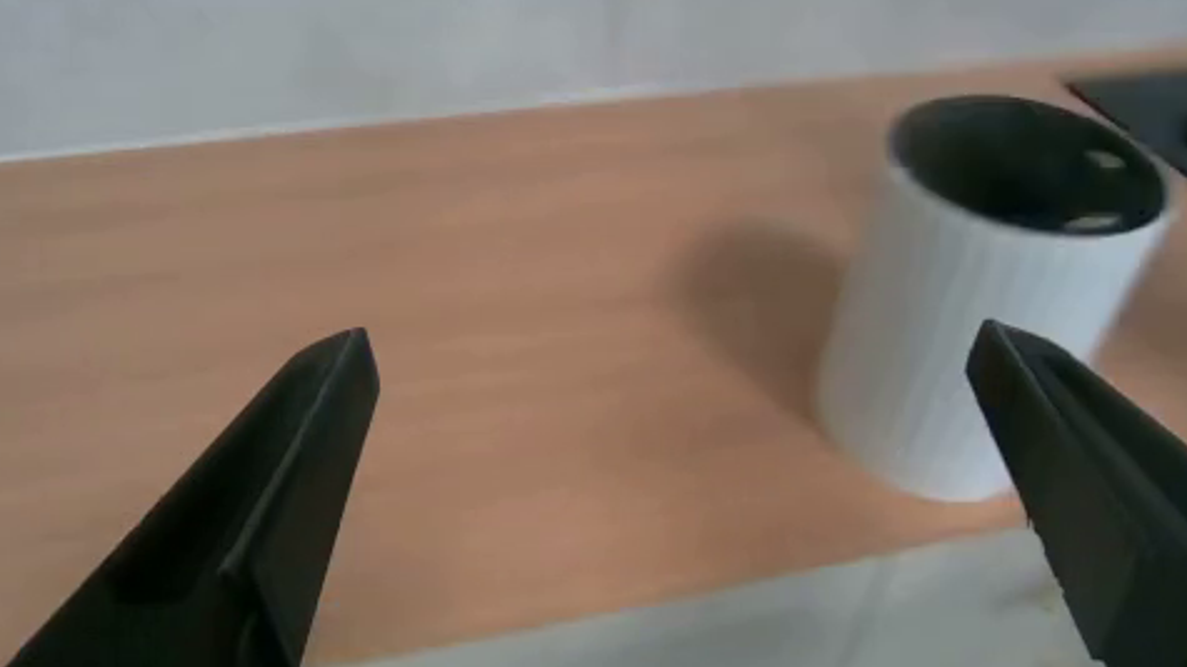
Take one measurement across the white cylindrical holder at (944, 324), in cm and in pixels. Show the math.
Actual size ≈ 22.8 cm
Edges: (865, 463), (1067, 112)
Size in the image = √((1067 − 865)² + (463 − 112)²) = 405 px
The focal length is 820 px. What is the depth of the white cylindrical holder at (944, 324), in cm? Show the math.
Depth = focal length × actual size ÷ size in the image = 820 × 22.8 ÷ 405 = 46.2 cm
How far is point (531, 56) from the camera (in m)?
0.845
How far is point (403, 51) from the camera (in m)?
0.810
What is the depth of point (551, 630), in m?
0.454
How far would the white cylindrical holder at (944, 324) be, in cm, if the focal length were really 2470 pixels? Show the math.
Depth = focal length × actual size ÷ size in the image = 2470 × 22.8 ÷ 405 = 139.1 cm
